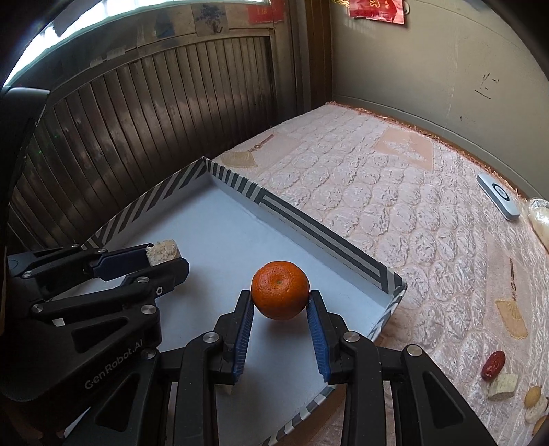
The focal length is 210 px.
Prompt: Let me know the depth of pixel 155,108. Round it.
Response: 26 centimetres

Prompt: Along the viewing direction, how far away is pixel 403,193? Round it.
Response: 20 centimetres

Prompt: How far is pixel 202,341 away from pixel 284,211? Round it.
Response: 11 centimetres

